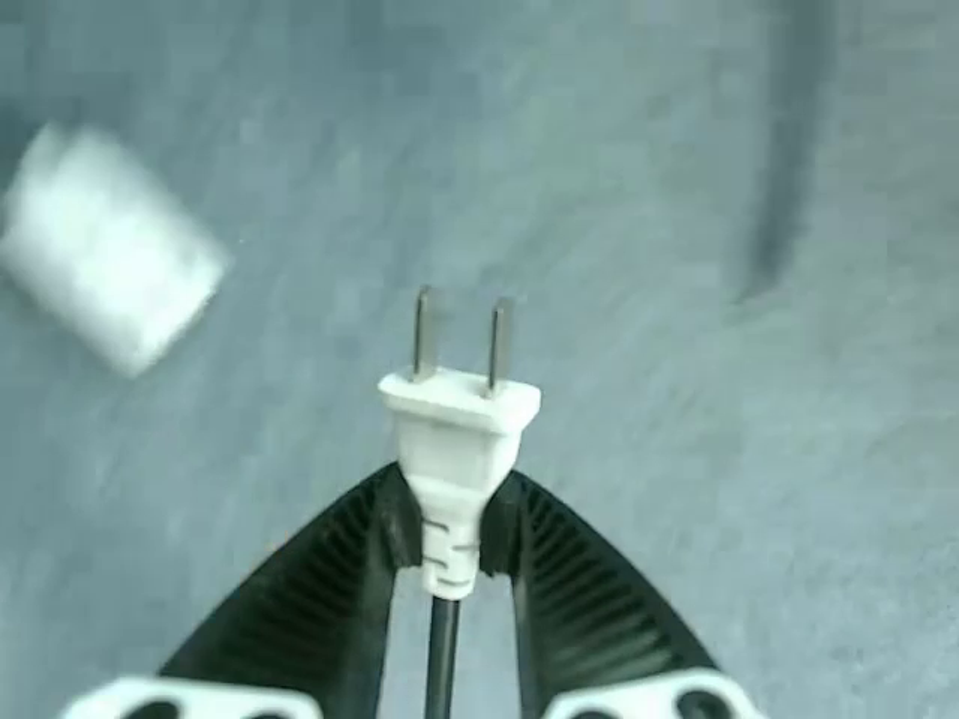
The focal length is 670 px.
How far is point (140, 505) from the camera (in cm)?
21.4
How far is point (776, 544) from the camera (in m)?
0.26
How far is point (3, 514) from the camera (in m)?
0.21
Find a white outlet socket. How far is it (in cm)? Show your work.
Location: (107, 247)
Edge pixels: (45, 307), (157, 177)
Size in pixels = √((157 − 45)² + (307 − 177)²) = 172 px
True size ≈ 5.1 cm
Distance = focal length × true size ÷ size in pixels = 670 × 5.1 ÷ 172 = 19.9 cm
